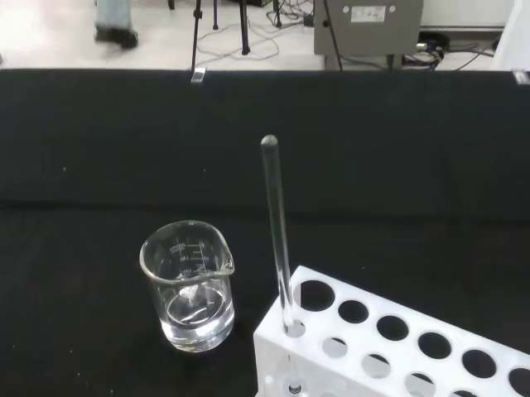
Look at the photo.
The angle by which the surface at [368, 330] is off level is 2 deg.
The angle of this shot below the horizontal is 41 deg.
